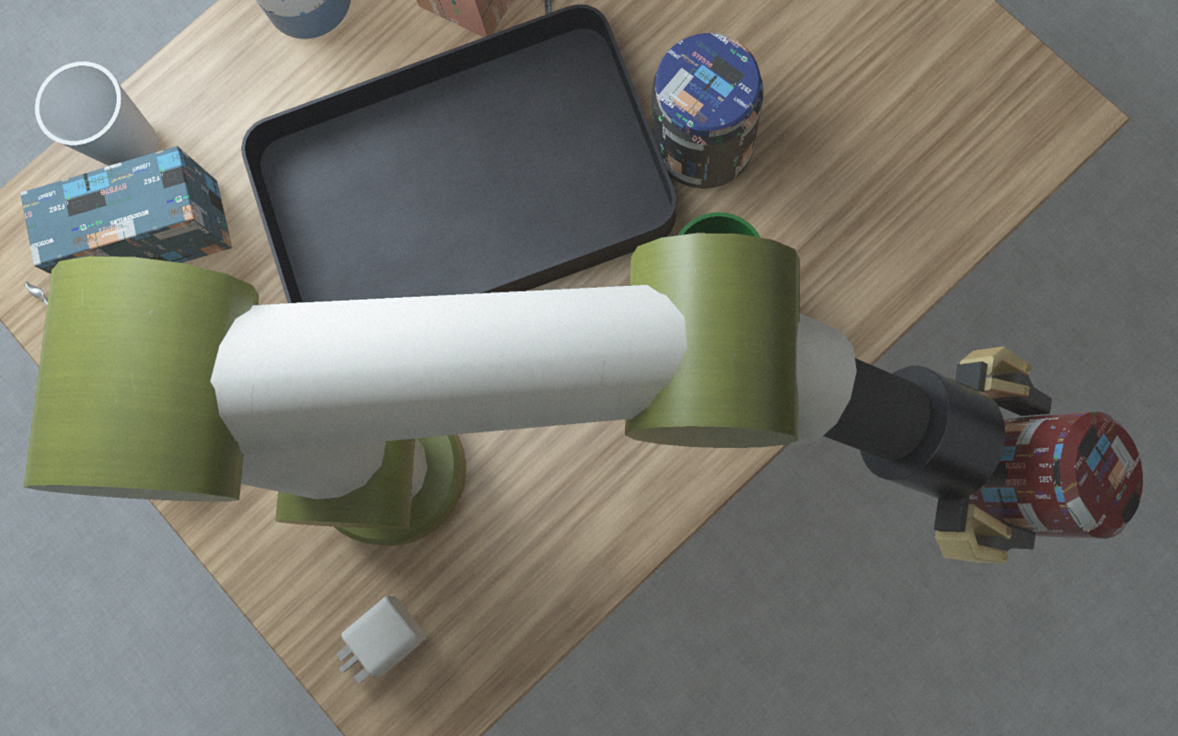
The spot at pixel <24, 385>: how much farther than the jar at pixel <707, 109>? Answer: 0.785 metres
Report the depth value at the charger at pixel <380, 638>. Answer: 0.845 metres
What depth does the camera see the box at pixel <129, 212> at? Answer: 0.876 metres
